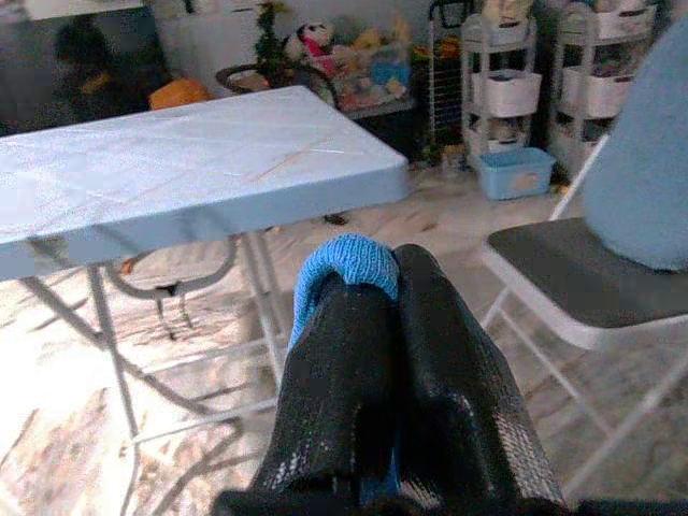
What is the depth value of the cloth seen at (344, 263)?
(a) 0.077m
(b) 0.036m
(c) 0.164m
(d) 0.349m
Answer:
a
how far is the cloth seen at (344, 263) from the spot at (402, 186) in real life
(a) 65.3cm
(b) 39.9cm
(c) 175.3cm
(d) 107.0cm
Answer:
b
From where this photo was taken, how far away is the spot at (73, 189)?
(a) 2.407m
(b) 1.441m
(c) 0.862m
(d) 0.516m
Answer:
d
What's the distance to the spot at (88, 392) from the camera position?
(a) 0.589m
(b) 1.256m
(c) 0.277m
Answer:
b
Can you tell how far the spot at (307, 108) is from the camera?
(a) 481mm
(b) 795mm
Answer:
b
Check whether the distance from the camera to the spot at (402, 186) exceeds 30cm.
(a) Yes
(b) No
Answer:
a
